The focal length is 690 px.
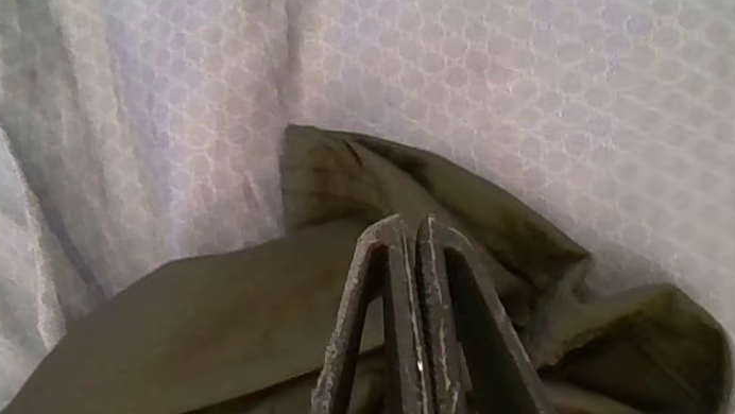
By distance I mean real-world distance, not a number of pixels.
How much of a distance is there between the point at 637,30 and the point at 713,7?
21 mm

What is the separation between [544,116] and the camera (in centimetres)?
21.9

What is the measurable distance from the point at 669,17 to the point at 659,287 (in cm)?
8.2

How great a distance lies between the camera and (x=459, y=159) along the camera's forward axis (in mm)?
225

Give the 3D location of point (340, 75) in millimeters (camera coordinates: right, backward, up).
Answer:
(-9, -234, 43)

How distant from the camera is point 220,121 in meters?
0.232

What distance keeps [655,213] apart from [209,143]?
5.69 inches

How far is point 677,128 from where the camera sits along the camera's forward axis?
0.690 ft

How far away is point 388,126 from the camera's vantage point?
22.9 centimetres

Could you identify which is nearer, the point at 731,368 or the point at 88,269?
the point at 731,368

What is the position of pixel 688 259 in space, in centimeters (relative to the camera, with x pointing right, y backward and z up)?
(9.7, -20.8, -1.6)

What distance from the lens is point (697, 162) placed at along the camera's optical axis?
20.9 centimetres

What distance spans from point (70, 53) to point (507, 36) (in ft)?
0.518

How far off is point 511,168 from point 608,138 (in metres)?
0.030

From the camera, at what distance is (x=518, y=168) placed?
22.0 centimetres

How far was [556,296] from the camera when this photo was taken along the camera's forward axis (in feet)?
0.630

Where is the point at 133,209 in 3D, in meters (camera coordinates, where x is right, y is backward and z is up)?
(-0.085, -0.246, -0.001)

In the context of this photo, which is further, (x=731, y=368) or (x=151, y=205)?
(x=151, y=205)

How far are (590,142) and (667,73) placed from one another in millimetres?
30

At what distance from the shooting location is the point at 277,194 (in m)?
0.230
